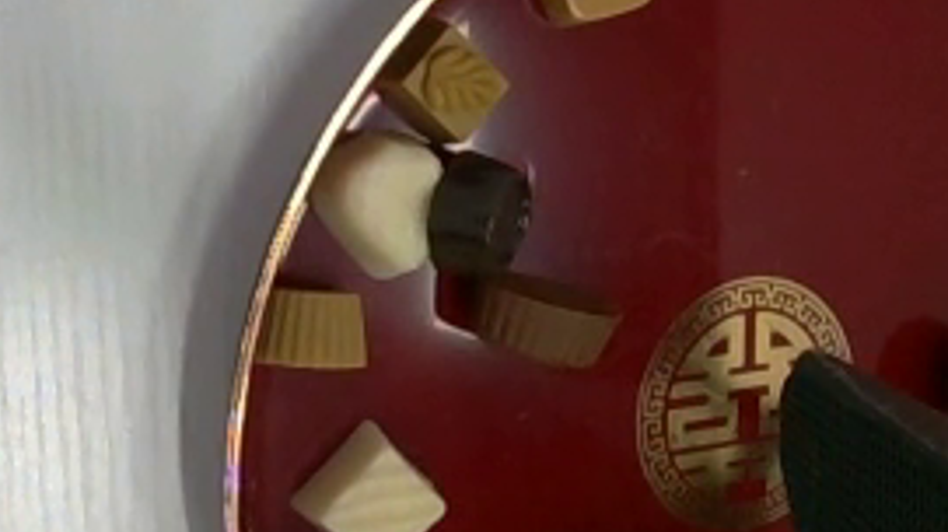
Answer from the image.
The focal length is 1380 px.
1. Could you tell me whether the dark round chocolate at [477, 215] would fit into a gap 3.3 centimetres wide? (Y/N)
Y
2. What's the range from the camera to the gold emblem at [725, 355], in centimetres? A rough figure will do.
Estimated at 36 centimetres.
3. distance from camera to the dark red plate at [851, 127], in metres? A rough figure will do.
About 0.37 metres.
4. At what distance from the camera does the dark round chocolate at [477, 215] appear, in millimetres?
305 millimetres.
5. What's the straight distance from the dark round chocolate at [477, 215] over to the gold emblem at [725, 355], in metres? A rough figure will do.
They're about 0.10 metres apart.
